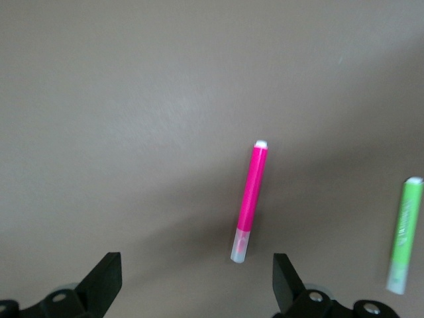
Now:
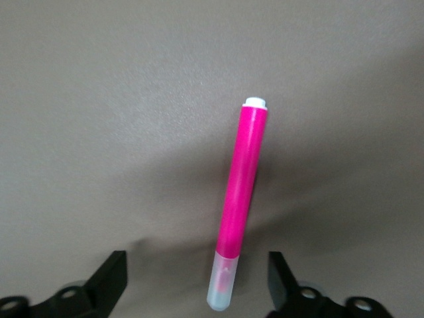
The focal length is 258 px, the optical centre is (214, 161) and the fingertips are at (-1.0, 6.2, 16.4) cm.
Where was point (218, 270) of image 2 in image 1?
[238, 238]
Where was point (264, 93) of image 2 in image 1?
[267, 134]
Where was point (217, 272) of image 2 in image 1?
[238, 240]
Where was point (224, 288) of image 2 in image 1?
[241, 250]
